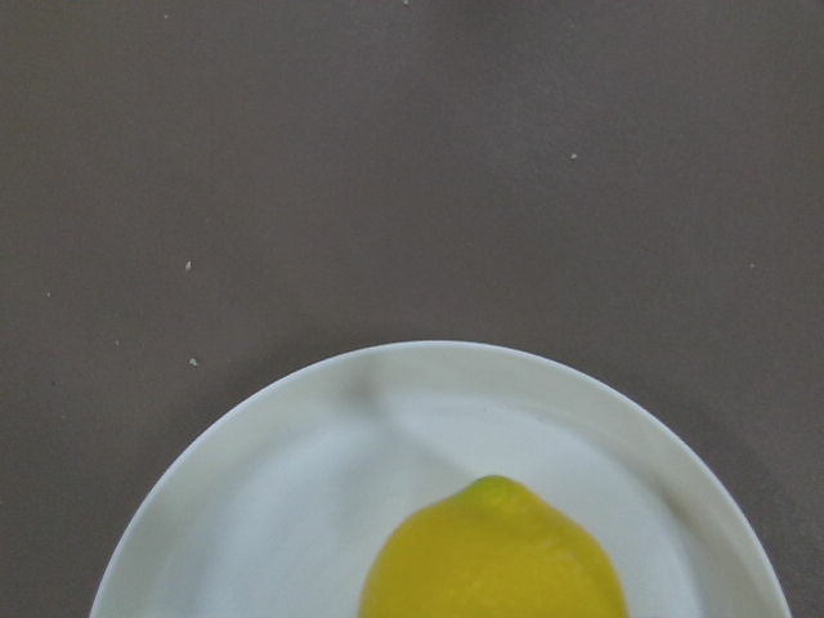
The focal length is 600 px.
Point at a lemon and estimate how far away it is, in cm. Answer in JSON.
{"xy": [491, 552], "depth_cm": 14.8}
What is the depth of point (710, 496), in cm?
15.3
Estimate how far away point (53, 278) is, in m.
0.189
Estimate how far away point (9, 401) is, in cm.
18.2
